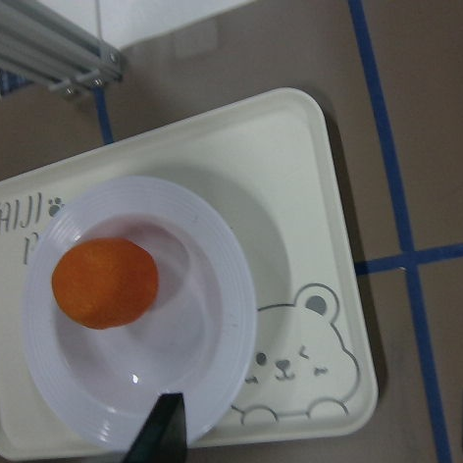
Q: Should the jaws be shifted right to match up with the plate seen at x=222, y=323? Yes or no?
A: No.
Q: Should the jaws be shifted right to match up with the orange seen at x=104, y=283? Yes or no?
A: No.
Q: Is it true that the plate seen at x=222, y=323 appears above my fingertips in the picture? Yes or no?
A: Yes.
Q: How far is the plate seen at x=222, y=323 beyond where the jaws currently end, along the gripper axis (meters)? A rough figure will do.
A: About 0.20 m.
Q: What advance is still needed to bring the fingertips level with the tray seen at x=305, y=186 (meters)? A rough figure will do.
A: About 0.20 m.
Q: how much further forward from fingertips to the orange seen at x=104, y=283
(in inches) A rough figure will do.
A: About 7 in.
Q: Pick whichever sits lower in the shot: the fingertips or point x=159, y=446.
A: Point x=159, y=446.
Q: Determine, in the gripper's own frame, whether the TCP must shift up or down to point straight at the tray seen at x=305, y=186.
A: Up.
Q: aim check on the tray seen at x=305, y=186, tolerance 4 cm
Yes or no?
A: No.
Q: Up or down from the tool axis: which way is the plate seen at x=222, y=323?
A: Down.
